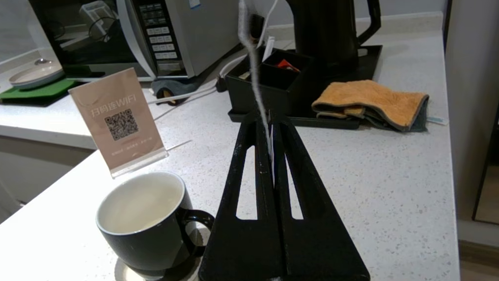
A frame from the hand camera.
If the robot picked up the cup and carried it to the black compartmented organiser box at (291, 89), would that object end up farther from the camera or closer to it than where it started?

farther

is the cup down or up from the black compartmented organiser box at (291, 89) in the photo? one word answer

down

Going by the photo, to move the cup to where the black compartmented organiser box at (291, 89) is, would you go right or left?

right

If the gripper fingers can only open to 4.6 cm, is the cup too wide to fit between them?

yep

